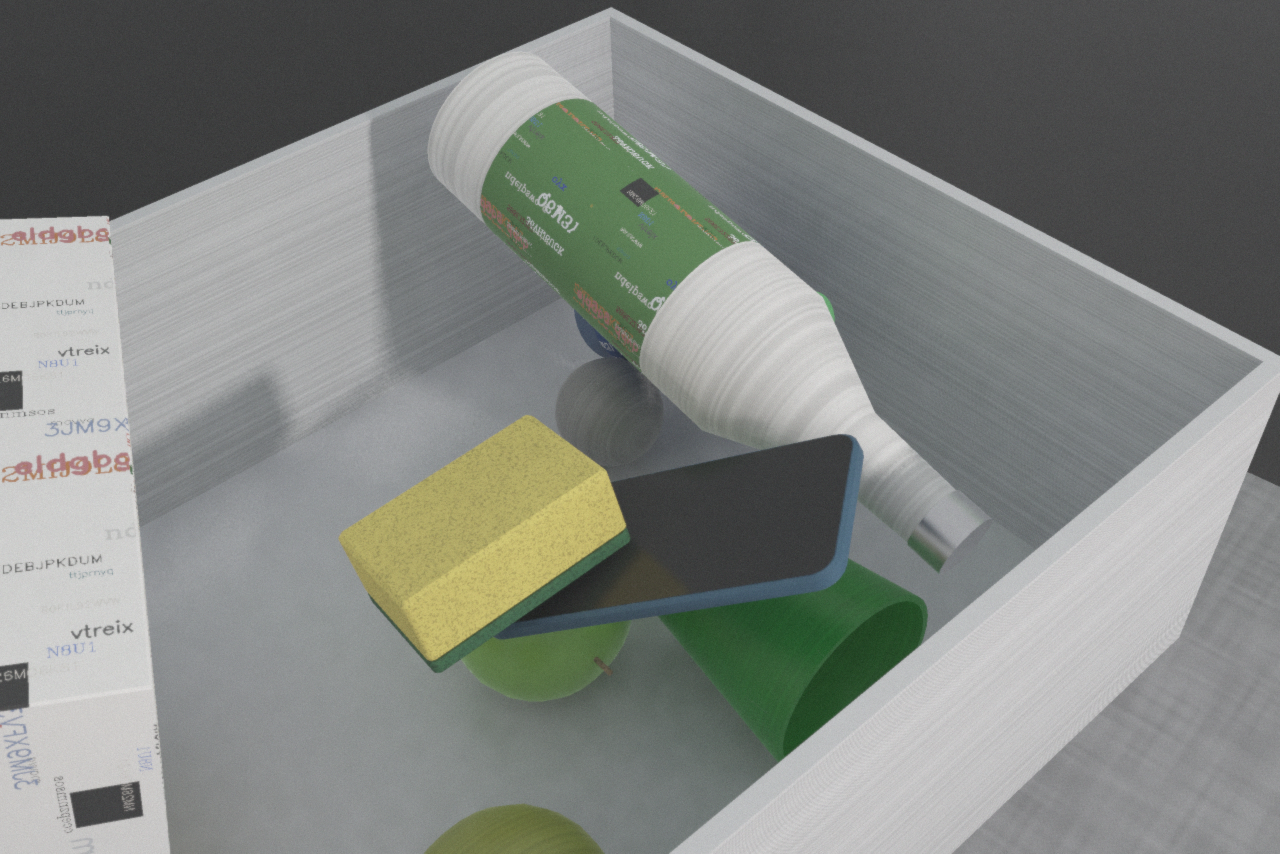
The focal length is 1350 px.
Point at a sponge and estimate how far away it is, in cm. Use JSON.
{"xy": [485, 540], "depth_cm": 48.9}
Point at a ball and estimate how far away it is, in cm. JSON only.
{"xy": [609, 411], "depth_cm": 67.7}
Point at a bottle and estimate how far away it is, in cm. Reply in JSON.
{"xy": [677, 286], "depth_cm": 55.4}
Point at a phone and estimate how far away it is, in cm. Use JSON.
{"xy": [718, 537], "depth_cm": 50.1}
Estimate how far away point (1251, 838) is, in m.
0.556
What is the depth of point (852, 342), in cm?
70.1
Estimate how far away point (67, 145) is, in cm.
218.5
